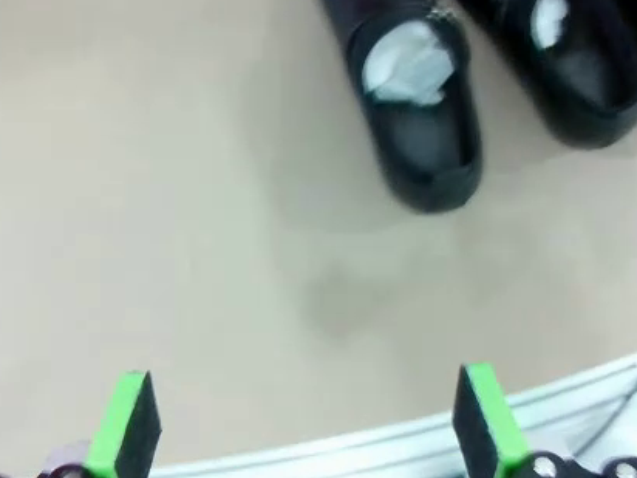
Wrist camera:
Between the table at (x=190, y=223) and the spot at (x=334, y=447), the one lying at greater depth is the spot at (x=334, y=447).
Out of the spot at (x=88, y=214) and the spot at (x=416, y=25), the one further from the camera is the spot at (x=88, y=214).
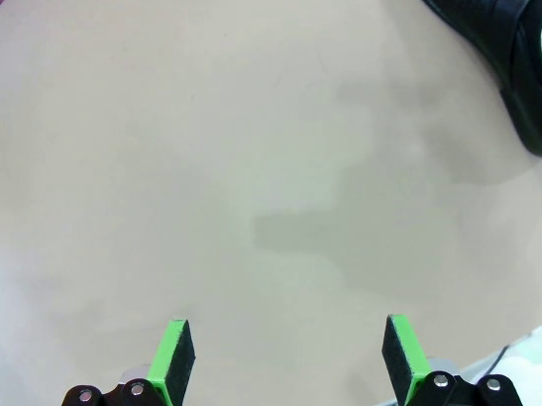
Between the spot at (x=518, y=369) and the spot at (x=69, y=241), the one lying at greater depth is the spot at (x=518, y=369).
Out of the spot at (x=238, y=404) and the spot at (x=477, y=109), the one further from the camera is the spot at (x=238, y=404).
